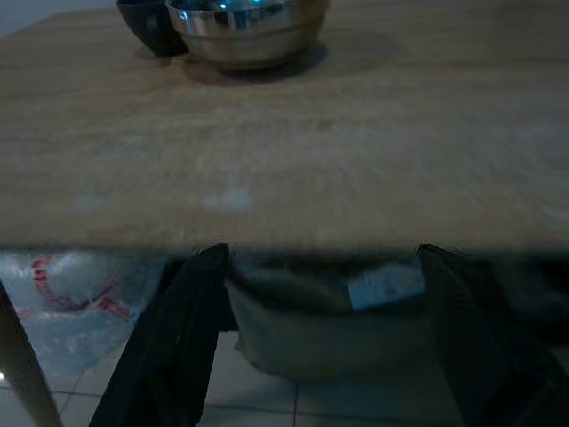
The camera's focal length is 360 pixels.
Q1. distance from camera to point [354, 98] in cm? Return JSON.
A1. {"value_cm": 30.5}

Q2. distance from camera to point [142, 374] in cm? Return JSON.
A2. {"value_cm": 6.3}

Q3. distance from camera to point [201, 323] in cm? Return JSON.
A3. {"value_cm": 7.8}

Q4. distance from camera to point [372, 190] in cm? Return JSON.
A4. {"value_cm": 21.5}

Q5. distance from camera to point [543, 197] in cm? Return JSON.
A5. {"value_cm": 19.6}

Q6. distance from camera to point [484, 323] in cm? Return JSON.
A6. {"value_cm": 7.3}

